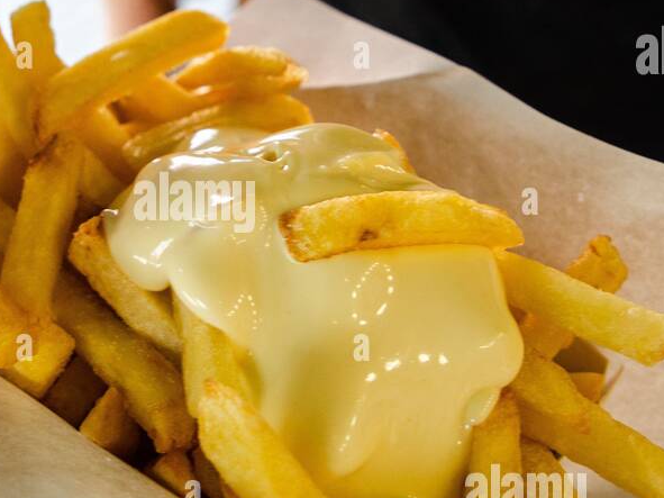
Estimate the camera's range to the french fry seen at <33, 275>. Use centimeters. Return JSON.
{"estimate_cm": 29.2}
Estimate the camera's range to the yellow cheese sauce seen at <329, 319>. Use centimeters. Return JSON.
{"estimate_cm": 28.3}
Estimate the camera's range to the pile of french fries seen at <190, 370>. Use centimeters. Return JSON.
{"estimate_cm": 28.2}
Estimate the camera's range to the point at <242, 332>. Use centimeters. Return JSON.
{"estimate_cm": 28.5}
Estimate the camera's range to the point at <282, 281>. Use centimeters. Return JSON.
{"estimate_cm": 28.7}
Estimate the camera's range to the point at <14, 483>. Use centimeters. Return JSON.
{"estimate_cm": 27.5}
